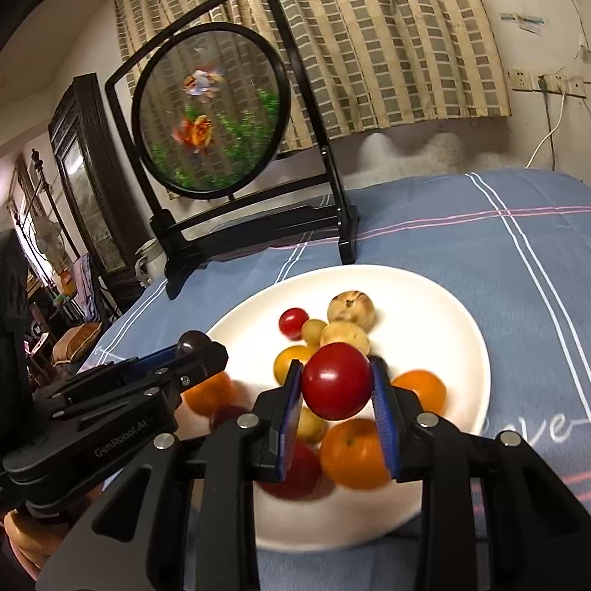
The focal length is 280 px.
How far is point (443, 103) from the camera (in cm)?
62.0
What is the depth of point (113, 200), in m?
1.06
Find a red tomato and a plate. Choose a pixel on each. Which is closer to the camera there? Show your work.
Red tomato: pixel (337, 381), depth ≈ 10.0 cm
Plate: pixel (459, 318), depth ≈ 19.1 cm
Comparison: 10.0 < 19.1
Closer: red tomato
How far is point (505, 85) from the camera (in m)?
0.53
